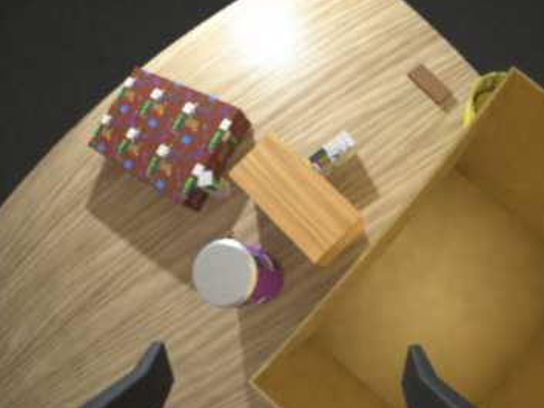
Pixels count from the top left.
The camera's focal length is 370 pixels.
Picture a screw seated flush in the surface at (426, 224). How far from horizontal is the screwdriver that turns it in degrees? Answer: 90
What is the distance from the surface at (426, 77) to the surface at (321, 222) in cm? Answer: 26.1
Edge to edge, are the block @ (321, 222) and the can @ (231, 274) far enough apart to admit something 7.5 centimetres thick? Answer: No
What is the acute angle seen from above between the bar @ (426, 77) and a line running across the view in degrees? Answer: 53
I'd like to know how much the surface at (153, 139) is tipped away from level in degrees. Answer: 0
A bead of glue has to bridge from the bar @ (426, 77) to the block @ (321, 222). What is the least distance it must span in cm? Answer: 18.9
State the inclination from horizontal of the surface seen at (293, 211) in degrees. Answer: 0
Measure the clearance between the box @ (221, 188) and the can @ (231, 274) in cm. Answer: 8.1
